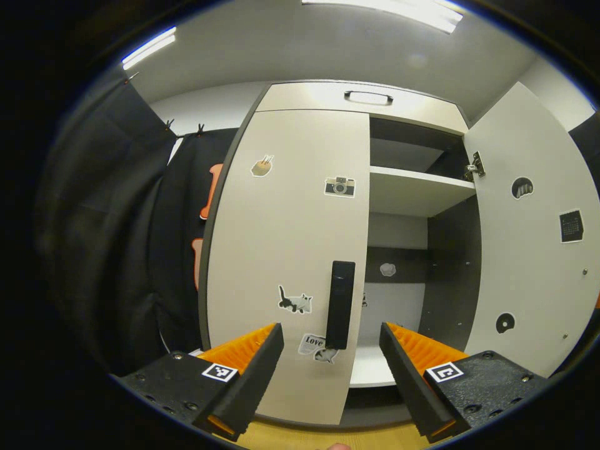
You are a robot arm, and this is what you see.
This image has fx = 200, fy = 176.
Who is nearer to the camera, the point at (167,215) or the point at (350,374)?
The point at (350,374)
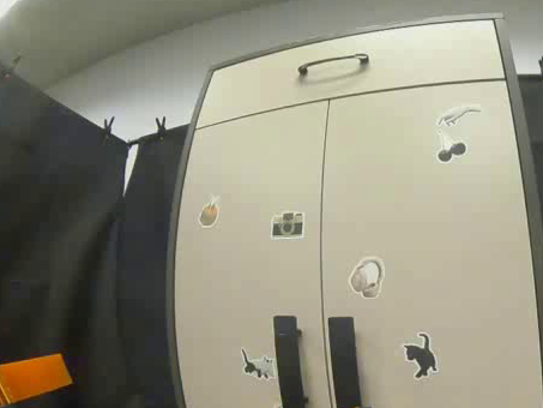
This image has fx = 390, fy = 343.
Who is nearer to the camera, the point at (351,239) or the point at (149,316)?
The point at (351,239)
